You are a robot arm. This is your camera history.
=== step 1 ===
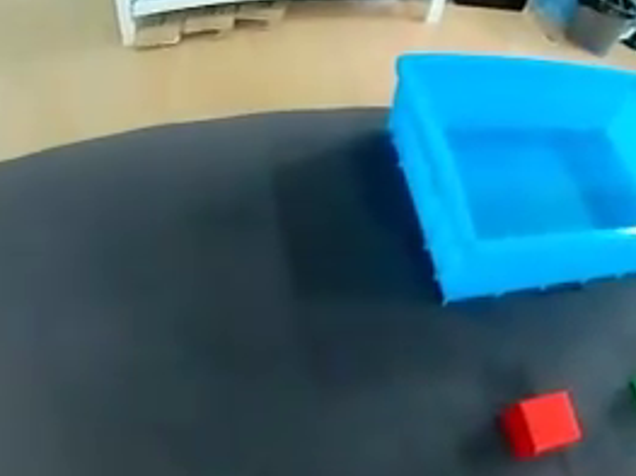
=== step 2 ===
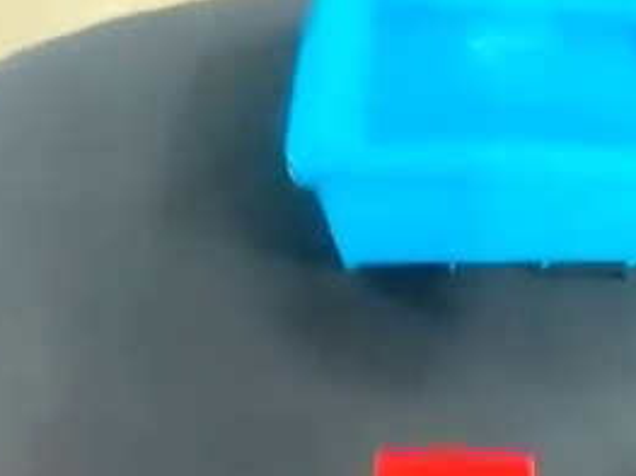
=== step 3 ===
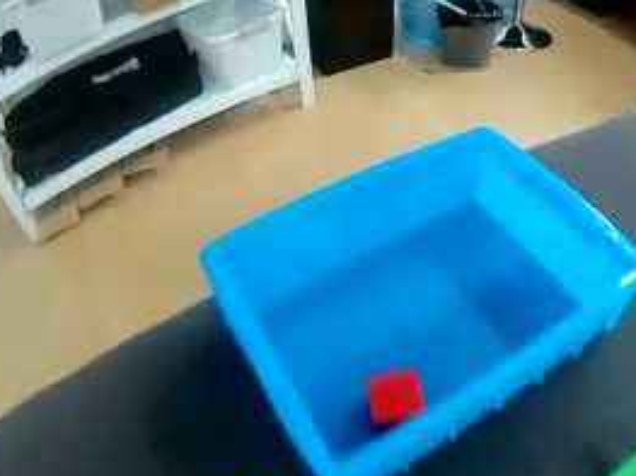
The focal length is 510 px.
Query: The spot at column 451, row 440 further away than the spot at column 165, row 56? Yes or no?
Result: No
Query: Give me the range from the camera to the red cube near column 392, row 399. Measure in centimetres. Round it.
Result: 27 cm
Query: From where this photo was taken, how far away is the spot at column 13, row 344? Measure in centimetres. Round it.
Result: 133 cm
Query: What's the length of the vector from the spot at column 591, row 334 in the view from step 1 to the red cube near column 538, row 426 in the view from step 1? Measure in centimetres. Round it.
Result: 10 cm
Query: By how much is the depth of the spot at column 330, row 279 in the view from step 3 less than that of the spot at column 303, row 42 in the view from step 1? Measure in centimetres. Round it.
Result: 130 cm
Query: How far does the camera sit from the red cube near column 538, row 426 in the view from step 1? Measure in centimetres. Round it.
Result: 24 cm
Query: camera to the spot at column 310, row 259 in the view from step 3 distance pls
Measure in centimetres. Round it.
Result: 35 cm
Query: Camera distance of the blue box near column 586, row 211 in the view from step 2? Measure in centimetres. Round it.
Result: 13 cm
